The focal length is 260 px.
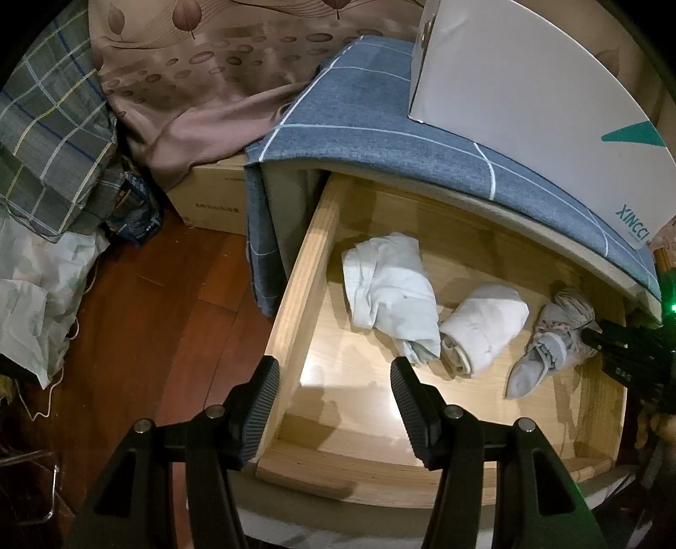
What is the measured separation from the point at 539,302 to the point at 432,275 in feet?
0.523

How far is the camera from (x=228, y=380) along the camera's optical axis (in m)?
0.497

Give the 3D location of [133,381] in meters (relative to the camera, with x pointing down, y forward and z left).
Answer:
(0.225, 0.471, 0.495)

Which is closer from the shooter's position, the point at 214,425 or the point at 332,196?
the point at 214,425

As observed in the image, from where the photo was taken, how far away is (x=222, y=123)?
411 millimetres

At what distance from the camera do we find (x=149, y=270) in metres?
0.581

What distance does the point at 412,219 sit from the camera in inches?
11.06

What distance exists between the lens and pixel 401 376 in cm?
9.9

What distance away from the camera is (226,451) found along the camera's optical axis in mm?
61

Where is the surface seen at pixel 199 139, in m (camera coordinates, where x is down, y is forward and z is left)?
(-0.299, 0.402, 0.268)

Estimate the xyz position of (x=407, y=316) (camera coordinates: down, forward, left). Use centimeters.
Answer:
(1.9, 19.2, -5.6)

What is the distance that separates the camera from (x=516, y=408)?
0.677ft

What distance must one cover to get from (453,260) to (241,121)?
467 millimetres

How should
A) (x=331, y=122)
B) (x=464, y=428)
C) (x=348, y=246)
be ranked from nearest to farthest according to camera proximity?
(x=464, y=428) → (x=331, y=122) → (x=348, y=246)

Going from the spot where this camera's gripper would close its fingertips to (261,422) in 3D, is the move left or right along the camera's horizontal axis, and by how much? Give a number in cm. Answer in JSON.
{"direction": "left", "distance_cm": 2.7}

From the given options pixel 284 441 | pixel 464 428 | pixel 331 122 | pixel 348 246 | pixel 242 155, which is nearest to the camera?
pixel 464 428

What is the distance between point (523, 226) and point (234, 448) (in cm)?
17.7

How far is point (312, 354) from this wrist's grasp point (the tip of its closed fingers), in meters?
0.094

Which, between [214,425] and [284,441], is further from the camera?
[284,441]

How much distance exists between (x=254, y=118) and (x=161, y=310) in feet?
1.625

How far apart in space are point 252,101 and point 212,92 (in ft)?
0.391

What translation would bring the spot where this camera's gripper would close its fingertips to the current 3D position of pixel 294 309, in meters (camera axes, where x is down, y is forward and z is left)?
(-0.023, 0.030, 0.024)

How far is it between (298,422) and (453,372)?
0.149 m

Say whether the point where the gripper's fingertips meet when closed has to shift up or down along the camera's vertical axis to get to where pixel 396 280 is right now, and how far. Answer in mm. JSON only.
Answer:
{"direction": "up", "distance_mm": 43}

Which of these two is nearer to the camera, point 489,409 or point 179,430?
point 179,430

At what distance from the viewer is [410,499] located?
117 millimetres

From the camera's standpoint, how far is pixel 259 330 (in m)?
0.543
